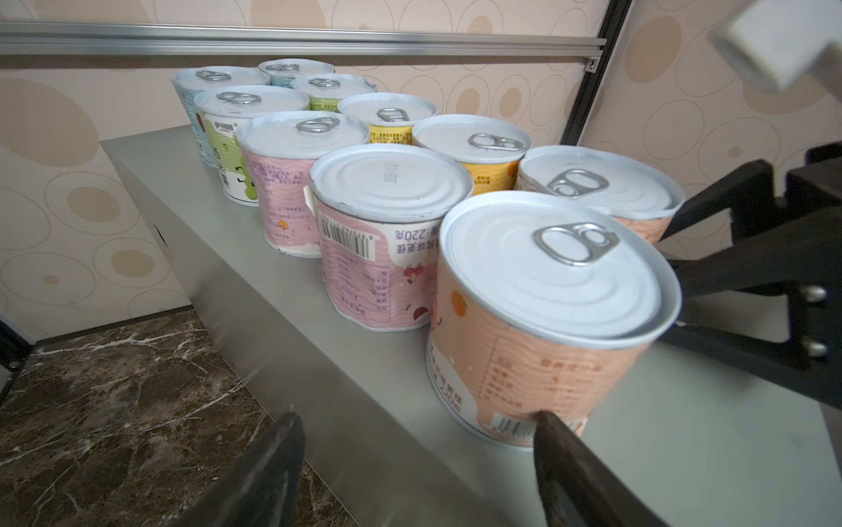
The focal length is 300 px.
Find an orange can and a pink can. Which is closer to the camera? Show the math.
Orange can: at (559, 293), depth ≈ 8.6 cm
Pink can: at (387, 191), depth ≈ 12.5 cm
Comparison: 8.6 < 12.5
Closer to the camera: orange can
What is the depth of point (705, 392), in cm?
13.2
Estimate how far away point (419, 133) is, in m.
0.183
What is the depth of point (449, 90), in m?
0.599
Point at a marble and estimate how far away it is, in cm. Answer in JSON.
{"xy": [130, 414], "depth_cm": 44.0}
